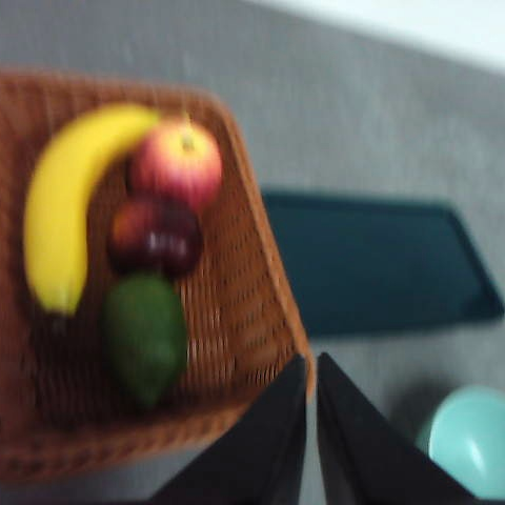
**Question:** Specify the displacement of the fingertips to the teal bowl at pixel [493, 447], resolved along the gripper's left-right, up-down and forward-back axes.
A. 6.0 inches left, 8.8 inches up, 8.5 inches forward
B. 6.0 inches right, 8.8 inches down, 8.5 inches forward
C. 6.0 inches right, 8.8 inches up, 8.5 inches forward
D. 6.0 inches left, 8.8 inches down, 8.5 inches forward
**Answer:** B

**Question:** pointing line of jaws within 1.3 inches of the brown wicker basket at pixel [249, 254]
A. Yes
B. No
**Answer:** B

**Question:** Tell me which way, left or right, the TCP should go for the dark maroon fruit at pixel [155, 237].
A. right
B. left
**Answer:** B

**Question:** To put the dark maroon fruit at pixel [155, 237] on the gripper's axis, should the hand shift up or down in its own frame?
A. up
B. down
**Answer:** B

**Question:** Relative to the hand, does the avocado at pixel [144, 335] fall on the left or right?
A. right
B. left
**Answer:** B

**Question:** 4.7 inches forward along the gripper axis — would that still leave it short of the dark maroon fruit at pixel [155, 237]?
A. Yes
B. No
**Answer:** A

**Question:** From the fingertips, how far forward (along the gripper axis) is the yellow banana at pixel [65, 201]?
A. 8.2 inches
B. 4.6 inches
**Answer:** A

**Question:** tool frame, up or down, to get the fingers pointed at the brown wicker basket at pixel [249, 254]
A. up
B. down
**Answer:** B

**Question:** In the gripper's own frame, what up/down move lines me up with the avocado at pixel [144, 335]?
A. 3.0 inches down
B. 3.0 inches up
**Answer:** A

